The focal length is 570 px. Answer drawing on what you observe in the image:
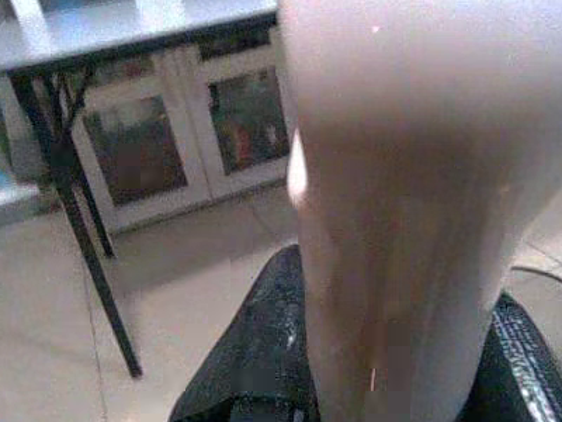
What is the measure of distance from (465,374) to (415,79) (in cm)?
3.1

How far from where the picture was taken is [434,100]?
0.044 meters

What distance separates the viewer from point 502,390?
6.1cm

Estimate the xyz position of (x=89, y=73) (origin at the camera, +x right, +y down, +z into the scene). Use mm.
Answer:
(-320, -229, 1000)

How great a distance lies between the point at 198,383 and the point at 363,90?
0.143 ft

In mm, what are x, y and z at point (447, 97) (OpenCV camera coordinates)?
(13, -9, 43)

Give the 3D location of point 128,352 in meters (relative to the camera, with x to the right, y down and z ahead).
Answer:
(-0.284, 0.266, 1.093)

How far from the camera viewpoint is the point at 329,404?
0.201 feet

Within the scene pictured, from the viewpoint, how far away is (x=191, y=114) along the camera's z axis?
1.536 meters

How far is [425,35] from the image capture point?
0.142 feet

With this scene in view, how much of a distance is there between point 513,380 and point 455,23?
40 mm

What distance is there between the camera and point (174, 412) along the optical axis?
0.067 metres

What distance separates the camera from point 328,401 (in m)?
0.061

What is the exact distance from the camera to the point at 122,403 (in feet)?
3.533

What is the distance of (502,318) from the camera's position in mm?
67
